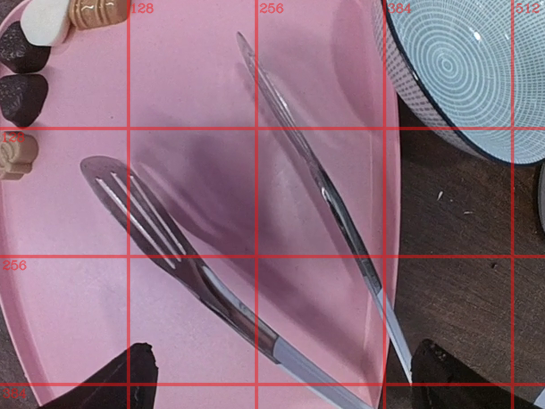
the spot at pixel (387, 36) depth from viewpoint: 0.082 m
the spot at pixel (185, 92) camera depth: 0.129 m
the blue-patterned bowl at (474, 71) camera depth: 0.121 m
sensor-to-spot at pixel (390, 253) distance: 0.133 m
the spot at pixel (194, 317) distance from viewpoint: 0.142 m
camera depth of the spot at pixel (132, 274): 0.137 m
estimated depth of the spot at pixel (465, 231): 0.149 m
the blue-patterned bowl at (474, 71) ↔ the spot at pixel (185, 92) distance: 0.145 m
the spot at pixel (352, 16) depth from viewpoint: 0.126 m
